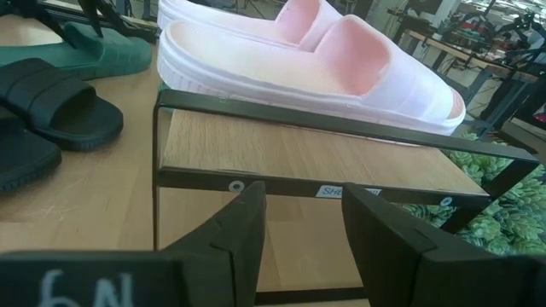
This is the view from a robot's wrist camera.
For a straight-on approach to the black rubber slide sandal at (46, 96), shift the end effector 0.25 m left and 0.01 m up.
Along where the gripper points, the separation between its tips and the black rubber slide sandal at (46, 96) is 0.20 m.
